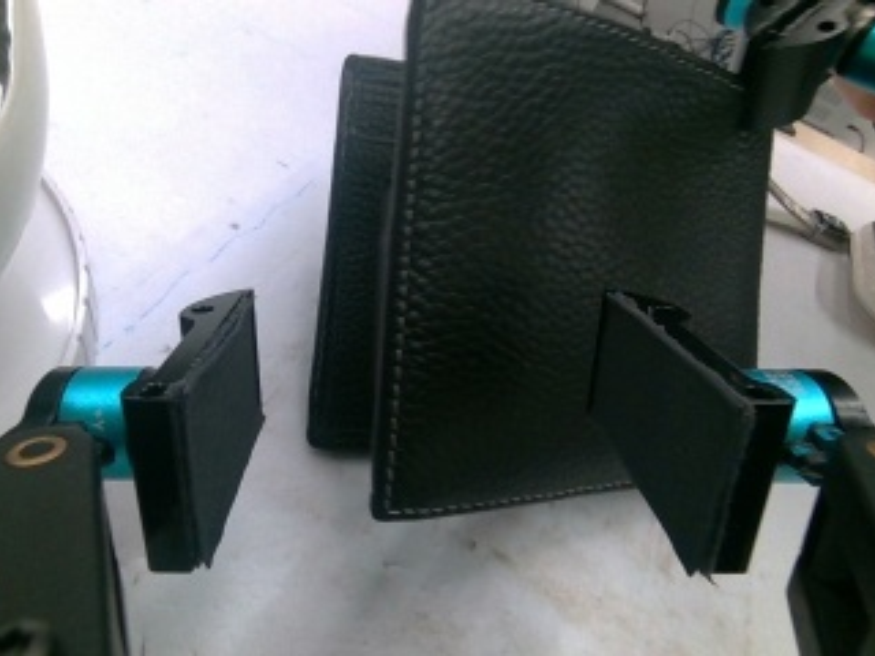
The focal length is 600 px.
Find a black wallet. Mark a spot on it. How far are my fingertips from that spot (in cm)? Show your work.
Where the fingertips would meet: pixel (425, 367), depth ≈ 11.4 cm
Black wallet: pixel (553, 168), depth ≈ 11.6 cm
Ahead = object depth - fingertip depth = 11.6 - 11.4 = 0.2 cm
Right of the fingertips ≈ 2.5 cm
Down from the fingertips ≈ -3.9 cm
Straight-line distance = sqrt(ahead^2 + right^2 + down^2) = sqrt(0.2^2 + 2.5^2 + (-3.9)^2) = 4.6 cm
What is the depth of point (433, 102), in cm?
10.4
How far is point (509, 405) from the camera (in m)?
0.12
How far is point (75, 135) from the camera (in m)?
0.18
